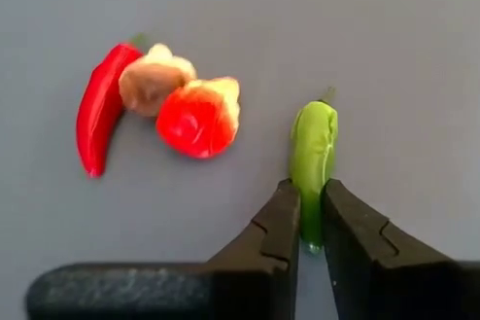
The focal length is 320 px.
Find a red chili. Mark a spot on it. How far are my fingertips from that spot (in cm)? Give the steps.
Where the fingertips would meet: at (306, 198), depth ≈ 10.9 cm
Red chili: at (101, 106), depth ≈ 11.5 cm
Forward = object depth - fingertip depth = 11.5 - 10.9 = 0.6 cm
Right of the fingertips ≈ -7.4 cm
Down from the fingertips ≈ -3.2 cm
Straight-line distance = sqrt(forward^2 + right^2 + down^2) = sqrt(0.6^2 + (-7.4)^2 + (-3.2)^2) = 8.1 cm
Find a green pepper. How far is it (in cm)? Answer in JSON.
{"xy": [312, 150], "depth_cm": 11.2}
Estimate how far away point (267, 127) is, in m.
0.125
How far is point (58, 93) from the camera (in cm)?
13.5
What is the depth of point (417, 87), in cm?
13.3
